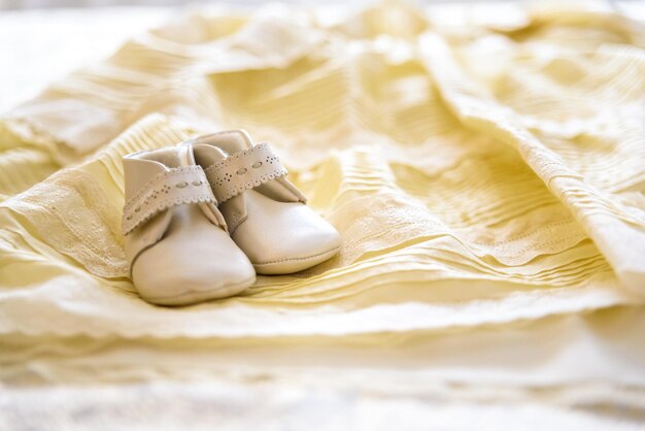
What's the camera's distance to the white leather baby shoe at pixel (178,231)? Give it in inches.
Around 19.3 in
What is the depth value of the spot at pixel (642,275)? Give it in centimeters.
Around 44.2 cm
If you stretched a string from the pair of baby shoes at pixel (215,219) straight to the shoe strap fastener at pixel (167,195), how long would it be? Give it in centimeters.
Around 2.9 cm
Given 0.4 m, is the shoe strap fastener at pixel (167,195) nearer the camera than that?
No
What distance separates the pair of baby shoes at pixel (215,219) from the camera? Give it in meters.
Around 0.503 m
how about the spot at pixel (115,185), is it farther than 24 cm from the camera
Yes
